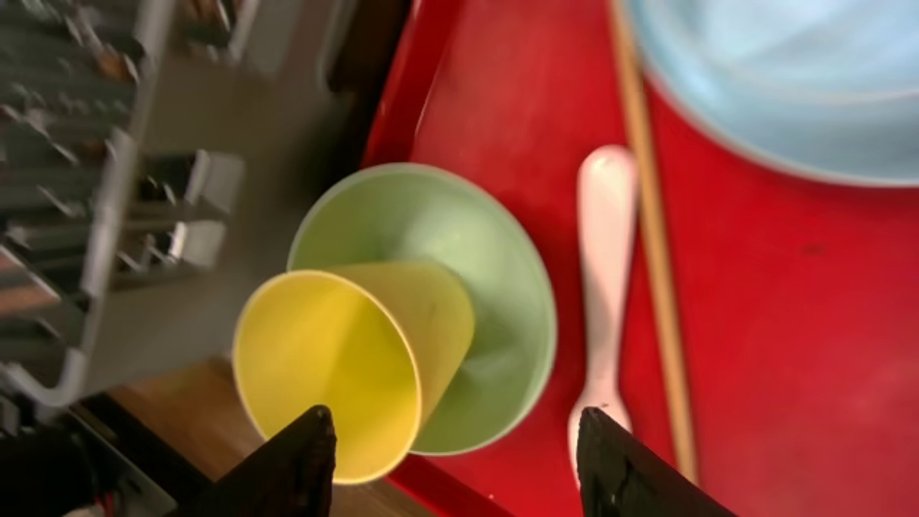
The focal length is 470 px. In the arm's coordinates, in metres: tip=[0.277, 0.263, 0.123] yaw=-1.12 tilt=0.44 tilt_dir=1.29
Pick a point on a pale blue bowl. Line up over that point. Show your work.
Pale blue bowl: pixel (793, 84)
Spot straight below the gripper: (539, 308)
Error right in the picture ≈ 0.084 m
Error up in the picture ≈ 0.086 m
Picture right, in the arm's axes = (cos(yaw), sin(yaw)) = (cos(-1.12), sin(-1.12)) = (0.436, -0.900)
Picture up, in the arm's axes = (-sin(yaw), cos(yaw)) = (0.900, 0.436)
Move = error right × picture right + error up × picture up = 0.084 × (0.436, -0.900) + 0.086 × (0.900, 0.436) = (0.114, -0.038) m
Goal = tip + move = (0.277, 0.263) + (0.114, -0.038) = (0.391, 0.225) m
Distance to move = √(0.114² + (-0.038)²) = 0.120 m
Lined up to begin with (within 0.02 m)? 0.120 ≥ 0.02, so no
